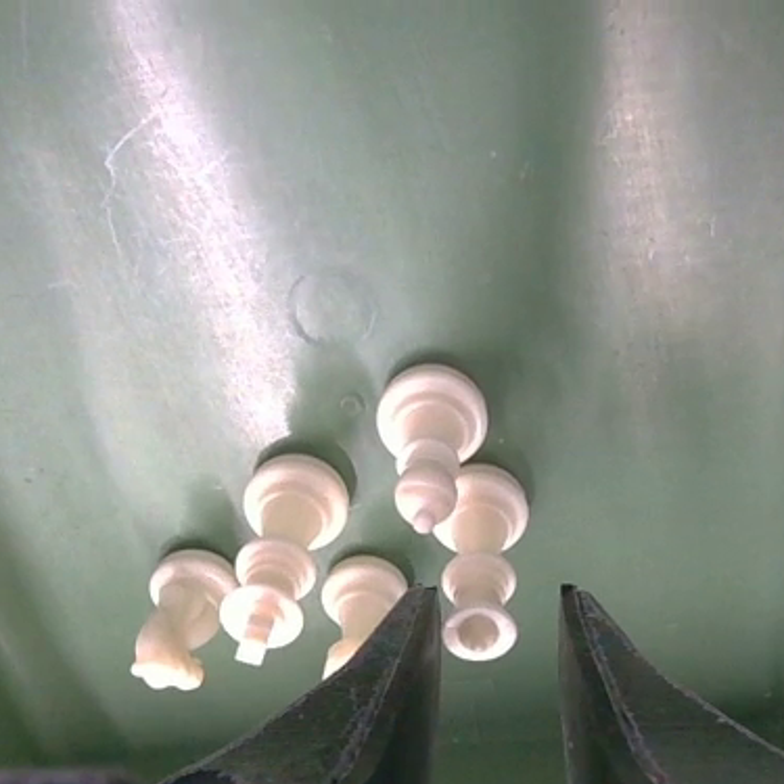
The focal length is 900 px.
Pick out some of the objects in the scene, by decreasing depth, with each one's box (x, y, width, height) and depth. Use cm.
1. white chess piece: [132, 550, 106, 142]; 17.5 cm
2. white chess piece: [435, 464, 94, 197]; 16.7 cm
3. white chess piece: [220, 454, 129, 211]; 16.4 cm
4. white chess piece: [376, 364, 113, 169]; 15.6 cm

